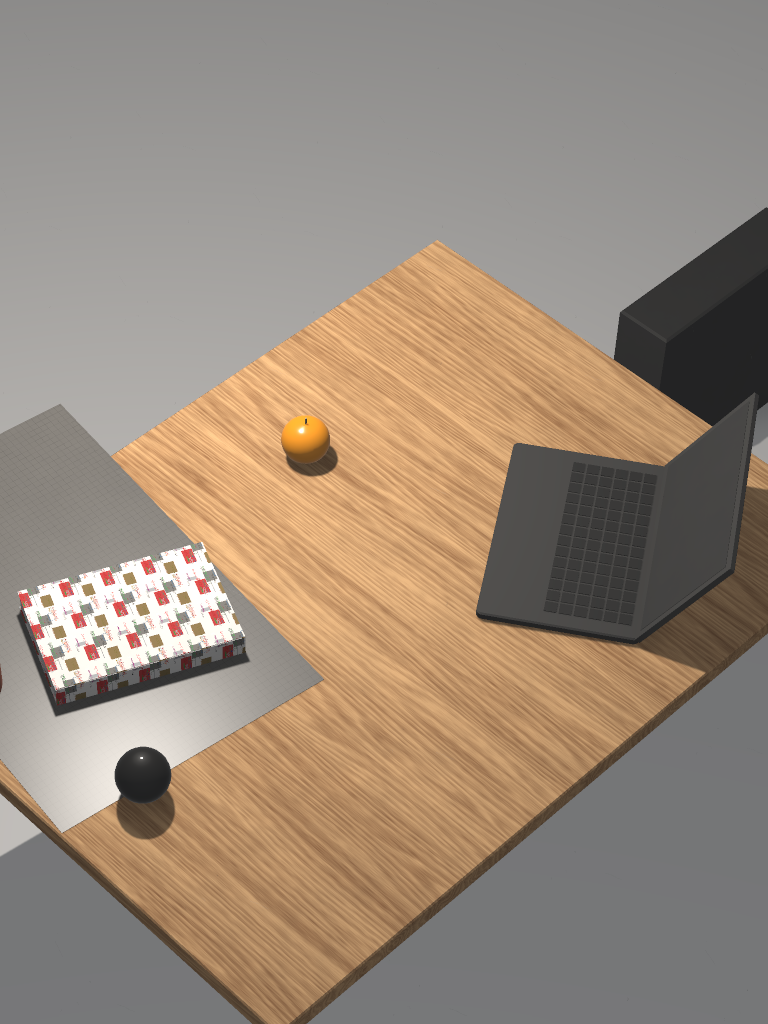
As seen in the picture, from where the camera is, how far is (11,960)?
3.931 metres

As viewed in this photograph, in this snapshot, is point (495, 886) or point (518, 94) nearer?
point (495, 886)

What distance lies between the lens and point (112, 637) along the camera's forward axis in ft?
10.464

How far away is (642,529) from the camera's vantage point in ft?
11.021

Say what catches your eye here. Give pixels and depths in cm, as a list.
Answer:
- ball (142, 775): 301.4 cm
- laptop (617, 534): 335.4 cm

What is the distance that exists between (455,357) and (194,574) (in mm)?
549

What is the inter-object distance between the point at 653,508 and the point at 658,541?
7.2 cm

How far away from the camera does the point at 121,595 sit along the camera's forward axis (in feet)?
10.614

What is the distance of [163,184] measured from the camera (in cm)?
514.1

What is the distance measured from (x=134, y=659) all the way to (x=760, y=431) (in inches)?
73.94

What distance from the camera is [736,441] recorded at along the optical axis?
3.279 m

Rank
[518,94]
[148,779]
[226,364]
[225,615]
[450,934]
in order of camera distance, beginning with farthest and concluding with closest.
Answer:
[518,94] → [226,364] → [450,934] → [225,615] → [148,779]

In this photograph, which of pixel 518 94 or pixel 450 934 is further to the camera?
pixel 518 94

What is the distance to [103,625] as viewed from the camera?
320.2cm

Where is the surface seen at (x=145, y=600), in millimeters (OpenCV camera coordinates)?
(-297, 110, 3231)

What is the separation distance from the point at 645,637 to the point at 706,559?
13.2 cm

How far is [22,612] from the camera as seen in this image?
10.664 feet

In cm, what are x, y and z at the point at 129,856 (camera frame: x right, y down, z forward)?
(-29.6, 40.0, 301.1)
